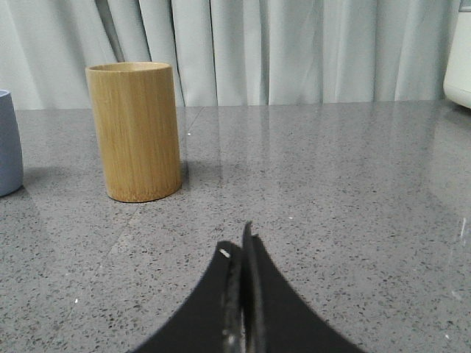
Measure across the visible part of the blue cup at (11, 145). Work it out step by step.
Real size ≈ 9.8 cm
Edge pixels: (11, 101), (11, 192)
Size in pixels = 192 - 101 = 91 px
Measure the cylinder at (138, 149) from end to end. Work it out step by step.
Real size ≈ 15.0 cm
Edge pixels: (127, 62), (145, 201)
Size in pixels = sqrt((145 - 127)^2 + (201 - 62)^2) = 140 px
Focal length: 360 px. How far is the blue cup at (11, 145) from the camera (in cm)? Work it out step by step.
Distance = focal length * real size / size in pixels = 360 * 9.8 / 91 = 38.8 cm
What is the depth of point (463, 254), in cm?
26.9
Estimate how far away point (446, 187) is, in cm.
37.3
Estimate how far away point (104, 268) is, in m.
0.27
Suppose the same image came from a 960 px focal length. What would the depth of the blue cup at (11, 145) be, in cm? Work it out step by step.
Distance = focal length * real size / size in pixels = 960 * 9.8 / 91 = 103.4 cm
